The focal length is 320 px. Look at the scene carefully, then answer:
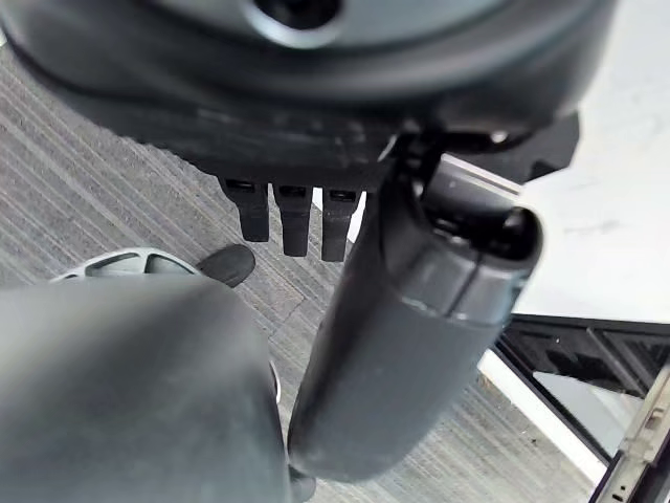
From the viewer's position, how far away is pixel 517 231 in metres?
0.055

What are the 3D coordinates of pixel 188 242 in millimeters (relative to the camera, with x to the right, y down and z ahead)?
(-301, -39, 598)

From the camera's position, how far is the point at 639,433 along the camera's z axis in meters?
0.271

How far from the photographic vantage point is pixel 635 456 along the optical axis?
0.262m

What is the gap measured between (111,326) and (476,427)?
823 millimetres

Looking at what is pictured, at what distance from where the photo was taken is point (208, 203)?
1.997 ft

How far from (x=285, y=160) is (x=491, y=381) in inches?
32.72

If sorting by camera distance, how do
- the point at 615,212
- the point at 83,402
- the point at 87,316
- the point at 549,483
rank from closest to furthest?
the point at 83,402 < the point at 87,316 < the point at 615,212 < the point at 549,483

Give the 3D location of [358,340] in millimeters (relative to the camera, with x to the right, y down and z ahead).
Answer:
(2, 15, 61)

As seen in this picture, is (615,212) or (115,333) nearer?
(115,333)

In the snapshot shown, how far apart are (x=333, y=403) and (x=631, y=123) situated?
23.5cm

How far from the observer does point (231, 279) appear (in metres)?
0.585

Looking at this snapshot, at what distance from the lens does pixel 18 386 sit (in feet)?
0.237

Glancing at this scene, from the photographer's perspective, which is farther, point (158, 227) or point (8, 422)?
point (158, 227)

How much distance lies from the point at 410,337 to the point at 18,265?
739mm

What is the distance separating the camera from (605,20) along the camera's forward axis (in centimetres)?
4.4

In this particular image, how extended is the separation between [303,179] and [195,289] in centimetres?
7.6

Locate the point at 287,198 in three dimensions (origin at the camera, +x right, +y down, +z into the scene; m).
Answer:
(-0.023, -0.024, 0.116)

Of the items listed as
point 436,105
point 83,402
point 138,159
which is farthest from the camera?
point 138,159

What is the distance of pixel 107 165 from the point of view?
56.9cm

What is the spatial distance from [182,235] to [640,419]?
678 millimetres

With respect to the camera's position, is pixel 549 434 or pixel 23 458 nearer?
pixel 23 458

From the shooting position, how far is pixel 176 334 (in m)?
0.103
